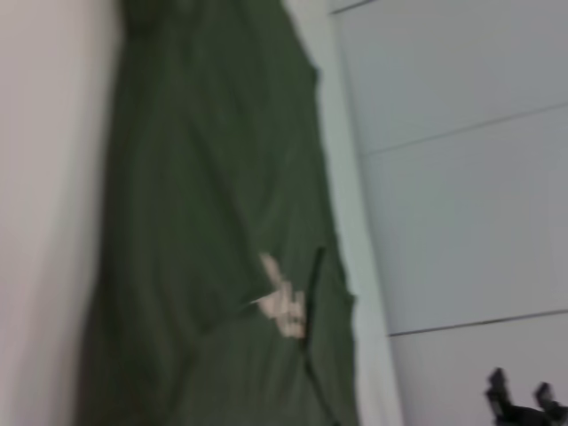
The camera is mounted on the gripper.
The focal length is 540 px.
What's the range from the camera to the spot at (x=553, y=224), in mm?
I'd estimate 955 mm.
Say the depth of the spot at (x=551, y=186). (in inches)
Roughly 38.6 in.
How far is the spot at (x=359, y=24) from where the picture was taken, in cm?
About 126.2 cm from the camera.
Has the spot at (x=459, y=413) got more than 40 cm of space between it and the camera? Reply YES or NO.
YES
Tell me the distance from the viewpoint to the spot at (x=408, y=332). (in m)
Around 0.981 m.
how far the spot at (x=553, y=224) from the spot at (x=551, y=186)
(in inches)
Best guess: 2.9 in.
